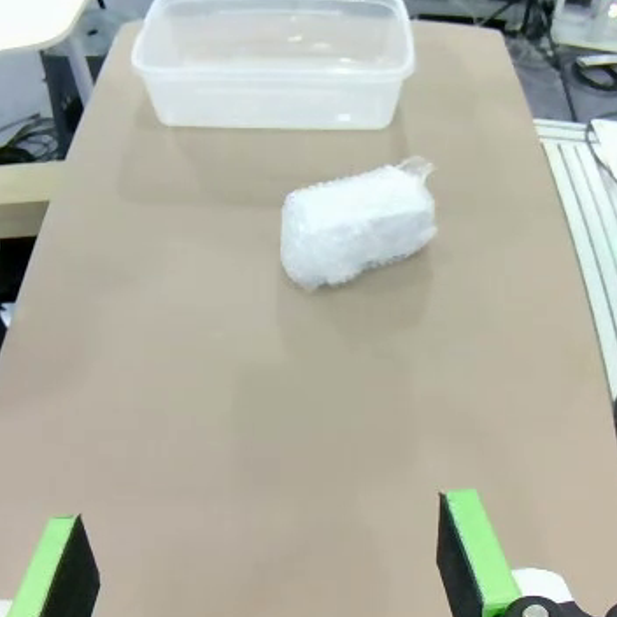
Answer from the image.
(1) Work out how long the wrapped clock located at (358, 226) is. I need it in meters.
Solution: 0.154 m.
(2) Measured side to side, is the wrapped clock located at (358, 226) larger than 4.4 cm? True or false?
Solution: True.
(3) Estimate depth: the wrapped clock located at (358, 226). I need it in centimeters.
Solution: 57.2 cm.
